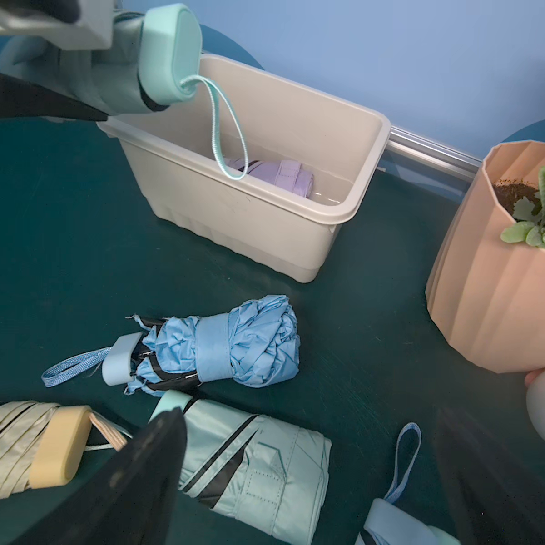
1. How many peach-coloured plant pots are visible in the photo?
One plant pot
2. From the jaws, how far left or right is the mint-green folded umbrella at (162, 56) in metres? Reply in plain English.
0.089m left, roughly.
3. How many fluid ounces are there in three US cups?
There are 24 US fluid ounces in three US cups.
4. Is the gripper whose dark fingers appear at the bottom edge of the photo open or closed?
The gripper at the bottom edge is open.
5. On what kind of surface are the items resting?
A dark green, flat surface
